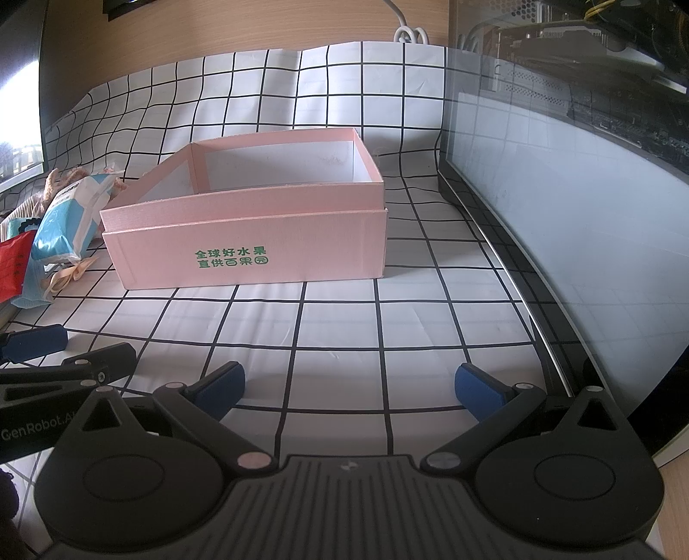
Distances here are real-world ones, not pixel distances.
Find the distance between the spot at pixel (337,23) and the spot at pixel (173,523). About 44.5cm apart.
Find the distance between the spot at pixel (410,355) and the spot at pixel (504,84). About 20.1cm apart.
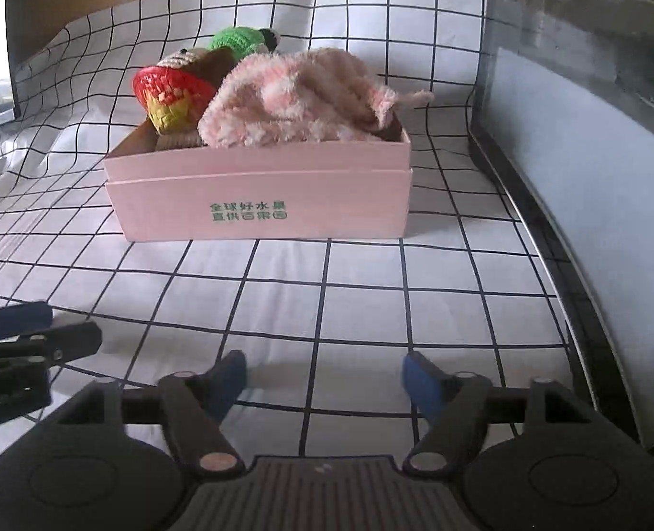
Find the distance between the spot at pixel (465,236) and the spot at pixel (135,88). About 26.1cm apart.
Find the distance between the spot at pixel (82,174) and the spot at pixel (145,45). About 17.9cm apart.
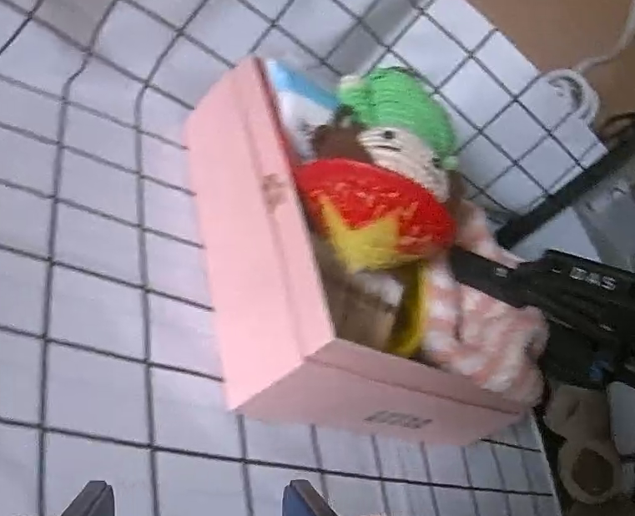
Find the distance between the spot at pixel (597,149) and the spot at pixel (105,456). About 45.1cm apart.
Find the distance between the spot at pixel (65,418) and the spot at pixel (338,444). About 14.8cm apart.
